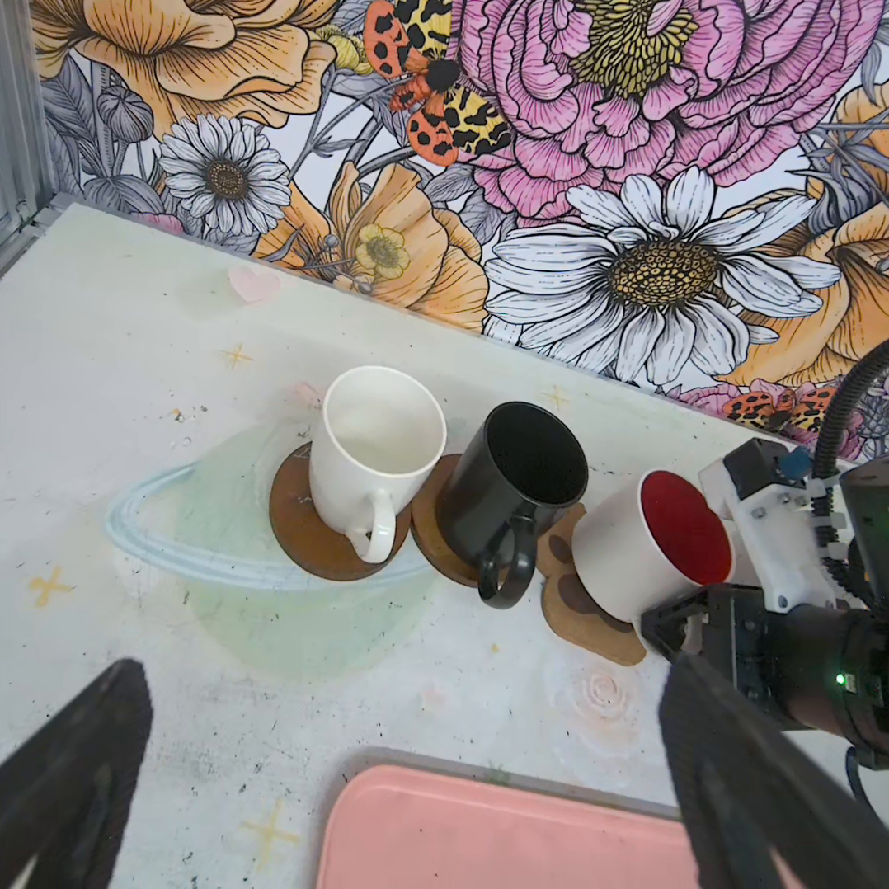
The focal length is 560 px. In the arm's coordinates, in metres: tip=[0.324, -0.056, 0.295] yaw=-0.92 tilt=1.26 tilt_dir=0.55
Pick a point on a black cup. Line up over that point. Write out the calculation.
Black cup: at (486, 491)
Going straight down, the gripper lands at: (233, 876)
Offset right in the picture ≈ 0.122 m
Offset up in the picture ≈ 0.183 m
Picture right, in the arm's axes = (cos(yaw), sin(yaw)) = (cos(-0.92), sin(-0.92)) = (0.606, -0.796)
Picture up, in the arm's axes = (-sin(yaw), cos(yaw)) = (0.796, 0.606)
Move = offset right × picture right + offset up × picture up = 0.122 × (0.606, -0.796) + 0.183 × (0.796, 0.606) = (0.220, 0.014) m
Goal = tip + move = (0.324, -0.056) + (0.220, 0.014) = (0.544, -0.042) m
Distance to move = √(0.220² + 0.014²) = 0.220 m
Lined up to begin with (within 0.02 m)? 0.220 ≥ 0.02, so no
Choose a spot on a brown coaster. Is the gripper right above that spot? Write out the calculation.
Brown coaster: at (316, 547)
Going straight down, the gripper lands at: (233, 876)
Offset right in the picture ≈ 0.021 m
Offset up in the picture ≈ 0.168 m
Picture right, in the arm's axes = (cos(yaw), sin(yaw)) = (cos(-0.92), sin(-0.92)) = (0.606, -0.796)
Picture up, in the arm's axes = (-sin(yaw), cos(yaw)) = (0.796, 0.606)
Move = offset right × picture right + offset up × picture up = 0.021 × (0.606, -0.796) + 0.168 × (0.796, 0.606) = (0.146, 0.085) m
Goal = tip + move = (0.324, -0.056) + (0.146, 0.085) = (0.470, 0.029) m
Distance to move = √(0.146² + 0.085²) = 0.169 m
Lined up (within 0.02 m)? 0.169 ≥ 0.02, so no
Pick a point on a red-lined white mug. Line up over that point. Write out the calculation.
Red-lined white mug: at (651, 547)
Going straight down, the gripper lands at: (233, 876)
Offset right in the picture ≈ 0.225 m
Offset up in the picture ≈ 0.148 m
Picture right, in the arm's axes = (cos(yaw), sin(yaw)) = (cos(-0.92), sin(-0.92)) = (0.606, -0.796)
Picture up, in the arm's axes = (-sin(yaw), cos(yaw)) = (0.796, 0.606)
Move = offset right × picture right + offset up × picture up = 0.225 × (0.606, -0.796) + 0.148 × (0.796, 0.606) = (0.254, -0.089) m
Goal = tip + move = (0.324, -0.056) + (0.254, -0.089) = (0.578, -0.145) m
Distance to move = √(0.254² + (-0.089)²) = 0.269 m
Lined up to begin with (within 0.02 m)? 0.269 ≥ 0.02, so no
